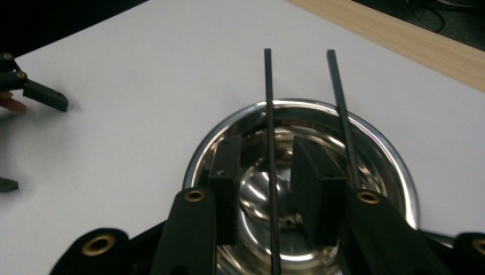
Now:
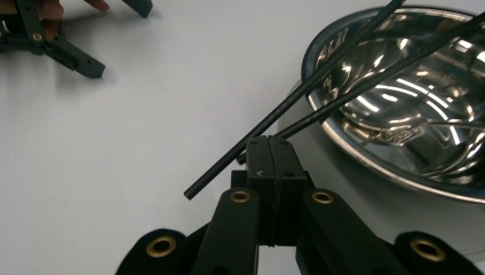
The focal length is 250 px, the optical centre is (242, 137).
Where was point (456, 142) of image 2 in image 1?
hidden
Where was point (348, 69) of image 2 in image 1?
hidden
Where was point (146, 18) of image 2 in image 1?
[66, 112]
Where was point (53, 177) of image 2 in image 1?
out of view
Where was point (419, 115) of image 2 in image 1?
hidden
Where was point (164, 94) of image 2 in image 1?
[81, 199]
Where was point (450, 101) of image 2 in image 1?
hidden
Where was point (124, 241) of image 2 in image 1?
out of view
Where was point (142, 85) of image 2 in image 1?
[60, 191]
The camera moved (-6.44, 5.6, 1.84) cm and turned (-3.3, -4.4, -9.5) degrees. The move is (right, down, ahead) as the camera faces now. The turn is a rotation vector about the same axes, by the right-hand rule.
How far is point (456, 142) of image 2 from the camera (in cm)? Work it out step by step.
Same point in image 1: hidden, so can't triangulate
Estimated depth ≈ 15.3 cm
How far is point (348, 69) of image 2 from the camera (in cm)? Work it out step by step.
Same point in image 1: hidden, so can't triangulate
Estimated depth ≈ 17.4 cm
